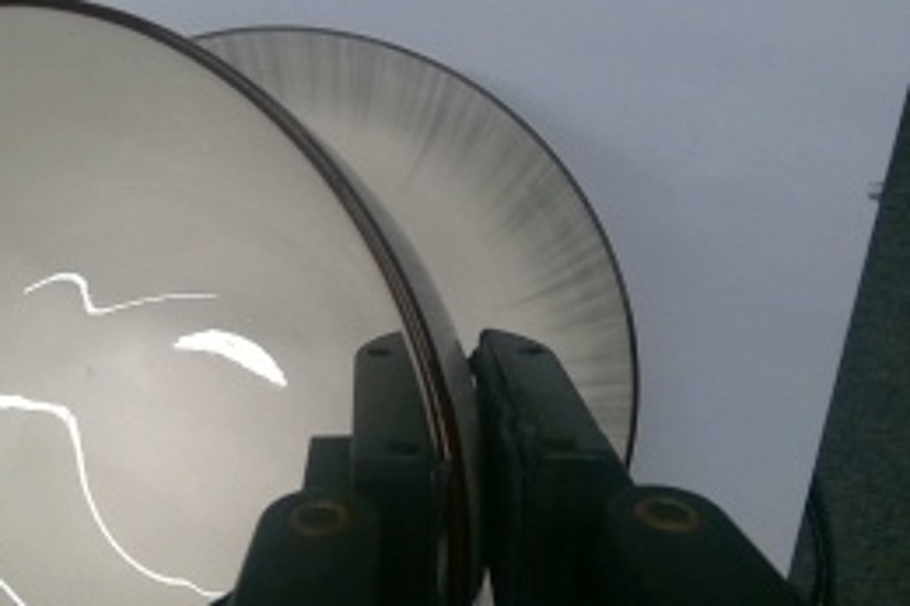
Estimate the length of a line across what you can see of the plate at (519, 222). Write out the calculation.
Real span ≈ 12.5 cm
Opposite edges: (317, 28), (636, 400)
Span in the image = √((636 - 317)² + (400 - 28)²) = 490 px
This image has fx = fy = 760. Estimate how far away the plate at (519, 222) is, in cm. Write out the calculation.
Depth = focal length · real span / span in the image = 760 · 12.5 / 490 = 19.4 cm
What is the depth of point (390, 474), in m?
0.069
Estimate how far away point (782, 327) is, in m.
0.216
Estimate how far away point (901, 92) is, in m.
0.220
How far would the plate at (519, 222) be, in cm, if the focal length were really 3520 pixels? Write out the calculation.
Depth = focal length · real span / span in the image = 3520 · 12.5 / 490 = 89.8 cm
